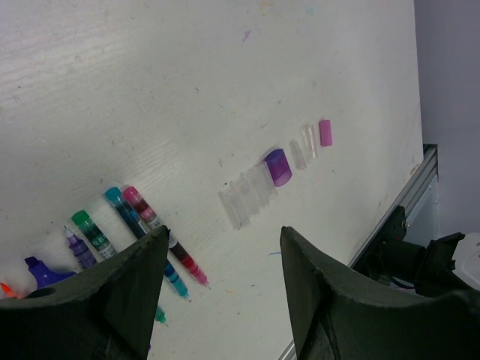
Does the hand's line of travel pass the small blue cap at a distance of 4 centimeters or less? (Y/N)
N
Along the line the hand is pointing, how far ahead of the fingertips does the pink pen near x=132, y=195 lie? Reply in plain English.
I'd say 5.0 centimeters.
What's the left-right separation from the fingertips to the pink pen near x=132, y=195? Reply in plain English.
My estimate is 7.1 centimeters to the left.
